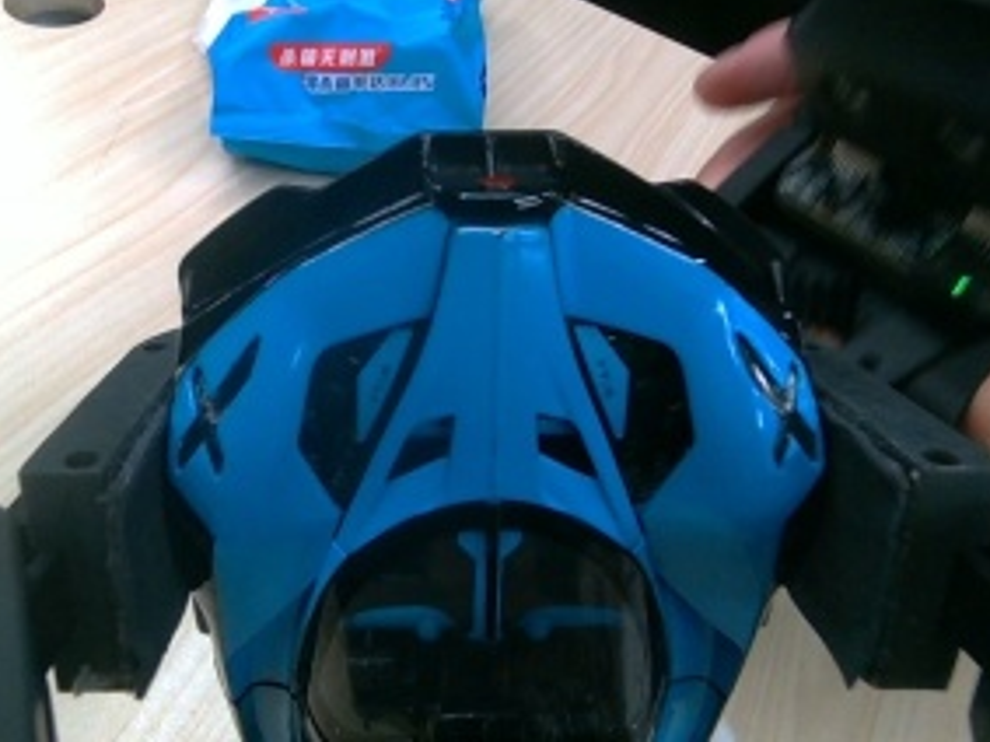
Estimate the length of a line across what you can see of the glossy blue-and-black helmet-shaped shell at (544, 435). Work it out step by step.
Physical size ≈ 6.2 cm
Endpoints: (166, 435), (820, 435)
Apparent size = 820 − 166 = 654 px
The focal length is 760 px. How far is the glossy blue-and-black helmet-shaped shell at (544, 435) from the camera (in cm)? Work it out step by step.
Distance from the camera = focal length × physical size ÷ apparent size = 760 × 6.2 ÷ 654 = 7.2 cm
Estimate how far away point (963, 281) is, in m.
0.120
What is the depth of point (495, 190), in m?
0.066
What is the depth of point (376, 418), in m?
0.068
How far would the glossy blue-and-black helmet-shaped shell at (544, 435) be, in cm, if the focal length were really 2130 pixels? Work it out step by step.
Distance from the camera = focal length × physical size ÷ apparent size = 2130 × 6.2 ÷ 654 = 20.2 cm
